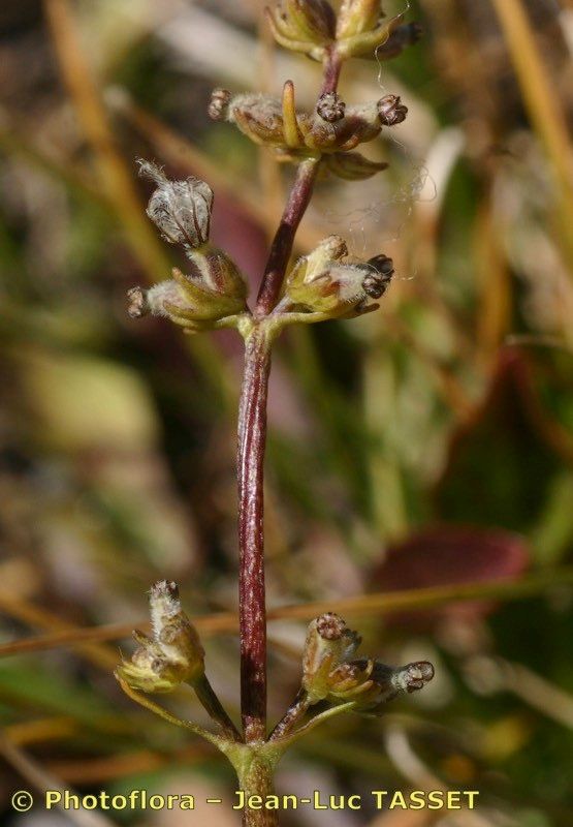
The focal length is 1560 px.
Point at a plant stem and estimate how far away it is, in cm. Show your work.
Location: (258, 448)
Edges: (248, 742), (330, 55)
Apparent size = sqrt((330 - 248)^2 + (742 - 55)^2) = 692 px
True size: about 3.2 cm
Depth = focal length * true size / apparent size = 1560 * 3.2 / 692 = 7.2 cm
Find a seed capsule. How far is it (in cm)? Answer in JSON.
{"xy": [165, 646], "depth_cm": 7.1}
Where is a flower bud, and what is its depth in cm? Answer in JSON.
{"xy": [194, 293], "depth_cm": 7.4}
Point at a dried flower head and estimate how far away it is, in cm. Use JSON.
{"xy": [352, 673], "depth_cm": 7.1}
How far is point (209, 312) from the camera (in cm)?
7.4
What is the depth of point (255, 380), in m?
0.073
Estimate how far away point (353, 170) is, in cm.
7.8
